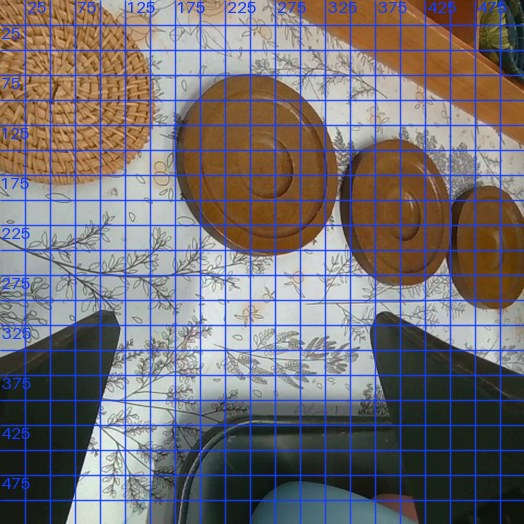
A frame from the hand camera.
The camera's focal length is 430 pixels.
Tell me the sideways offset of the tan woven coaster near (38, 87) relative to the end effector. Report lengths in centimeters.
9.7 cm to the left.

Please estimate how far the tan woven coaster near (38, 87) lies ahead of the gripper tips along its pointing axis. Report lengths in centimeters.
11.0 cm.

